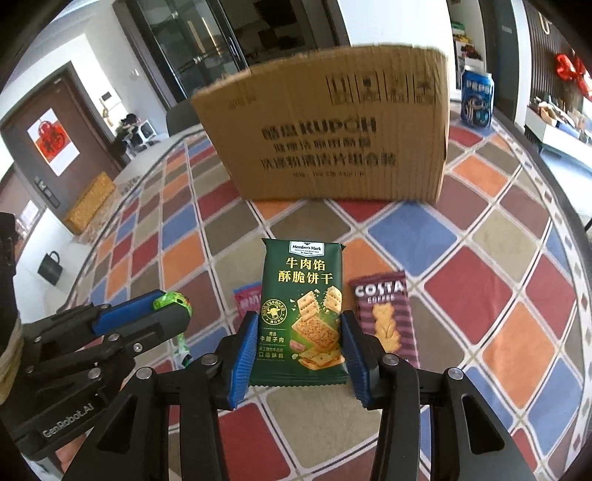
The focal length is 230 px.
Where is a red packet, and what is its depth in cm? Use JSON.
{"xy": [247, 296], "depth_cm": 18.4}
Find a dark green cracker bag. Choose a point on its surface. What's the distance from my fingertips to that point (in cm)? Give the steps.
Where the fingertips would meet: pixel (301, 317), depth ≈ 12.9 cm
Dark green cracker bag: pixel (299, 351), depth ≈ 10.2 cm
Forward = object depth - fingertip depth = 10.2 - 12.9 = -2.7 cm
Right of the fingertips ≈ -0.1 cm
Down from the fingertips ≈ 0.9 cm
Straight-line distance = √(forward² + right² + down²) = √((-2.7)² + (-0.1)² + 0.9²) = 2.8 cm
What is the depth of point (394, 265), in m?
0.18
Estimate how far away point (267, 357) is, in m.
0.10
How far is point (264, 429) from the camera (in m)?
0.13
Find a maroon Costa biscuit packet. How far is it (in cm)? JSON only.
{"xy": [385, 318], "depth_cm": 14.7}
